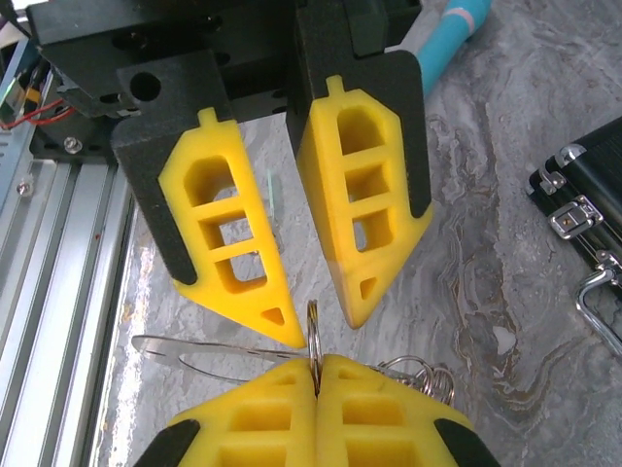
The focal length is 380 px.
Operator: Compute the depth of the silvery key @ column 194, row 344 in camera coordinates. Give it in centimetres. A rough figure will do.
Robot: 27 centimetres
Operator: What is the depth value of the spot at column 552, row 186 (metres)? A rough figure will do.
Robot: 0.32 metres
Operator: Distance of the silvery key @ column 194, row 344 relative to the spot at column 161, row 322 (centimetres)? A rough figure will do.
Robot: 3 centimetres
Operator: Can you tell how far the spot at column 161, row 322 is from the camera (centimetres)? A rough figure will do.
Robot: 27 centimetres
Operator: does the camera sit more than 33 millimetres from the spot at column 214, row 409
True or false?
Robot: true
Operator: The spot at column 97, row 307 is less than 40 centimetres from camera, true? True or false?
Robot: true
